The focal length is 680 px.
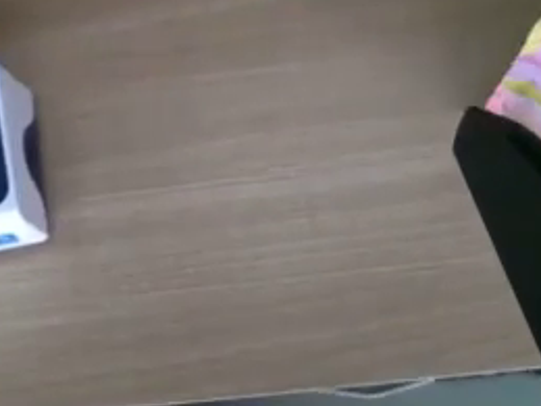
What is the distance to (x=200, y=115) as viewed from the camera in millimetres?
459

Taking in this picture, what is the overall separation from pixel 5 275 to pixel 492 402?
94.5 centimetres

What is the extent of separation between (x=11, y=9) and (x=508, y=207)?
1.488 ft

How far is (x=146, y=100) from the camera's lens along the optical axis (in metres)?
0.461

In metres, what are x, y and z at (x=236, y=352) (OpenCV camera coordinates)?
(-0.023, 0.092, 0.426)

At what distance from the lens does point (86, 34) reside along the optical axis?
47.3cm

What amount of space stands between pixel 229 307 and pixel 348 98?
15.6 cm

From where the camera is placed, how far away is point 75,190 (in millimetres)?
448

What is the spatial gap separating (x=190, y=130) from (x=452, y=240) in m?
0.177

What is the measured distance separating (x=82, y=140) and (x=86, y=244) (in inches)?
2.89

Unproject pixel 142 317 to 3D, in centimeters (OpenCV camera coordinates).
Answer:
(-8.2, 7.3, 43.0)

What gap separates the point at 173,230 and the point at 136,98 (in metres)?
0.097

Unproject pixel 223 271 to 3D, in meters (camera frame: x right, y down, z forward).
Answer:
(-0.031, 0.044, 0.436)

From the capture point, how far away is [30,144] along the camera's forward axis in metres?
0.432

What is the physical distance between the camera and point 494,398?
1.180 metres

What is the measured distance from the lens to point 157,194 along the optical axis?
0.447 metres

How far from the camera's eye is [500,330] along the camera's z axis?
43.1cm

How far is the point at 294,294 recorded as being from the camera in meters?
0.434
